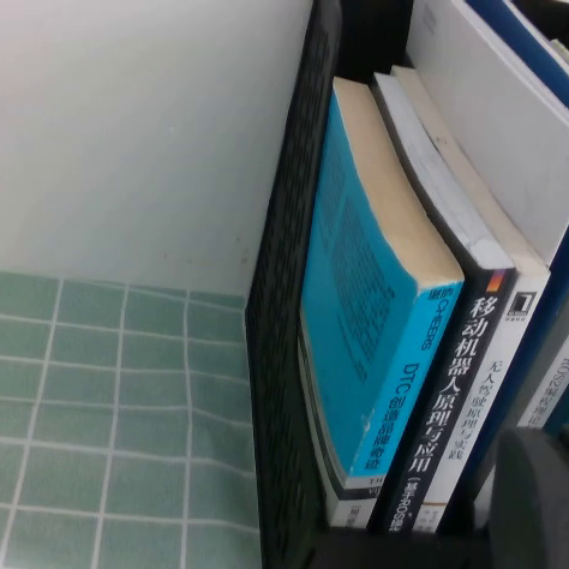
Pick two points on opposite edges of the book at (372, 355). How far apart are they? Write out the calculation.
True span ≈ 17.6 cm
Edge pixels: (347, 526), (400, 165)
Span in the image = sqrt((400 - 347)^2 + (526 - 165)^2) = 365 px
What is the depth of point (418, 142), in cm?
34.0
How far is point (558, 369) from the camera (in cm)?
33.5
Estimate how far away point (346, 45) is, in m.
0.443
